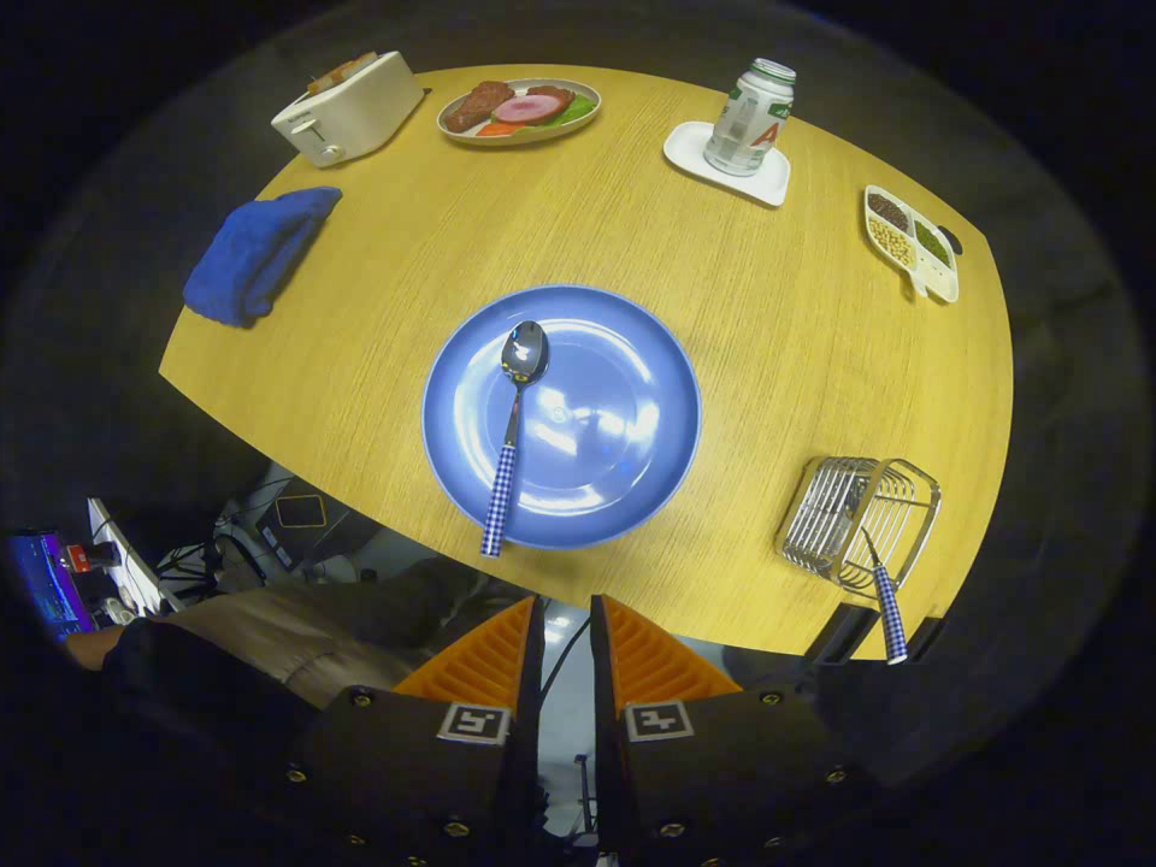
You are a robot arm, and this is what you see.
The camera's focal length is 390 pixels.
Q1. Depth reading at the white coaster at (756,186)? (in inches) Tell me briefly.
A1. Somewhere near 11 inches.

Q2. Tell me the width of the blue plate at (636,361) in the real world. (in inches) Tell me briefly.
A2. Close to 8 inches.

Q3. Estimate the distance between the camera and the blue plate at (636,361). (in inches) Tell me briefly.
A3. The blue plate at (636,361) sits about 12 inches away.

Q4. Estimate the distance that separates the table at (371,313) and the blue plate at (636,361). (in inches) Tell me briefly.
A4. Close to 10 inches.

